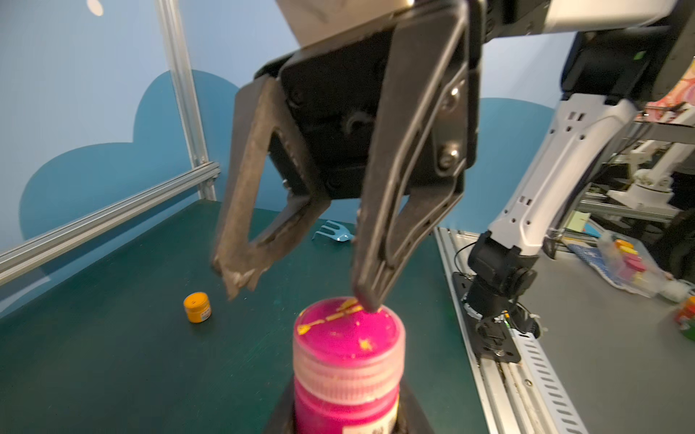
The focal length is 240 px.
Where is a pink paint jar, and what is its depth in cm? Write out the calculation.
Pixel: (348, 344)
Edge pixels: (293, 365), (403, 365)
Size in the image = 403 - 293 = 110 px
True size ~ 3.1 cm
Depth = focal length * true size / size in the image = 240 * 3.1 / 110 = 6.8 cm
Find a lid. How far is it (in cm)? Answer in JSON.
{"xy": [196, 300], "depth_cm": 37.8}
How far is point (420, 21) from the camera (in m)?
0.078
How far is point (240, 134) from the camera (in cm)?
9.9
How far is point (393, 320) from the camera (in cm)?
7.5
